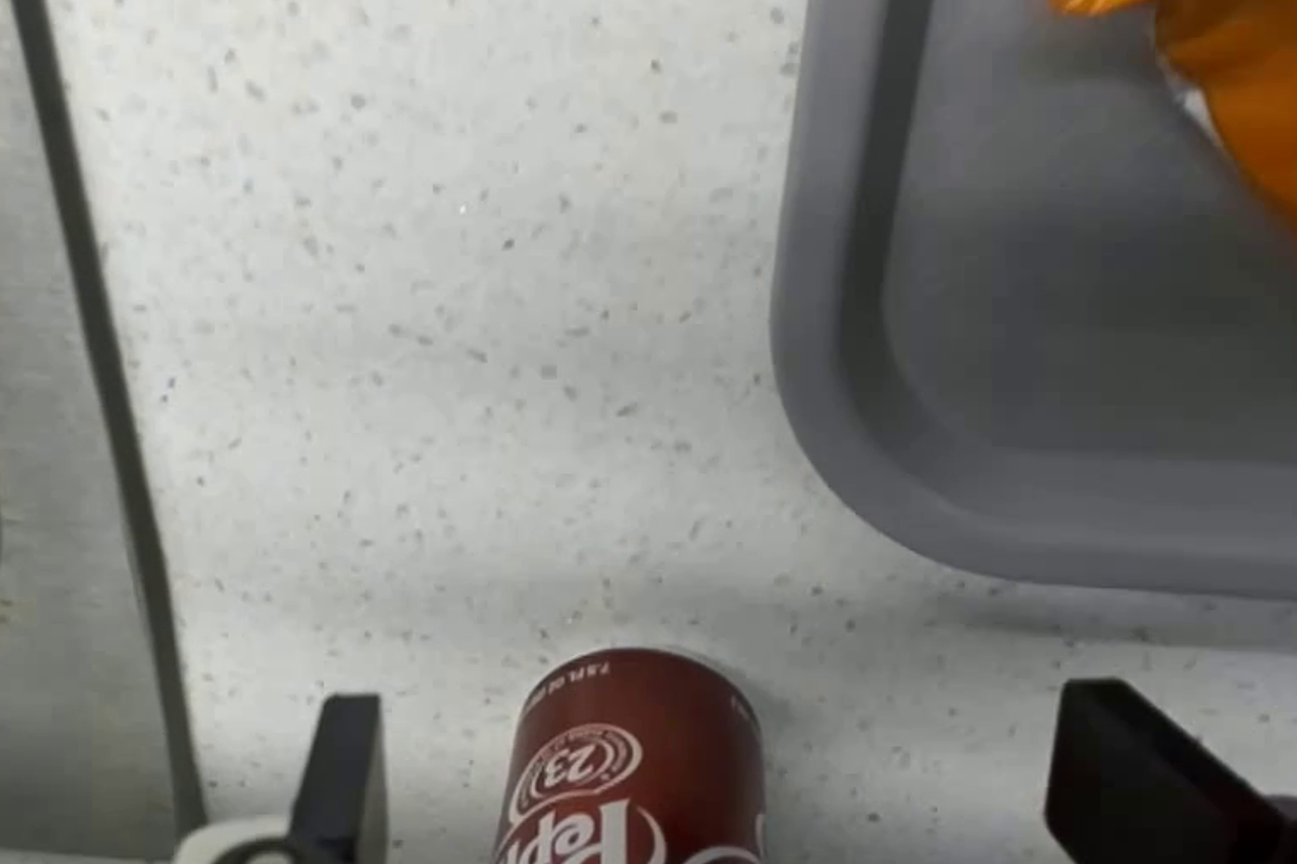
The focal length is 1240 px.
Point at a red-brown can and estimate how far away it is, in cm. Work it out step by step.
Pixel: (636, 815)
Edges: (498, 834), (762, 834)
Apparent span = 762 − 498 = 264 px
Physical span ≈ 5.3 cm
Distance = focal length × physical span / apparent span = 1240 × 5.3 / 264 = 24.9 cm
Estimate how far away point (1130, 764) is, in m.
0.139
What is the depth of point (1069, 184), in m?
0.211
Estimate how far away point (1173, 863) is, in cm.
13.2
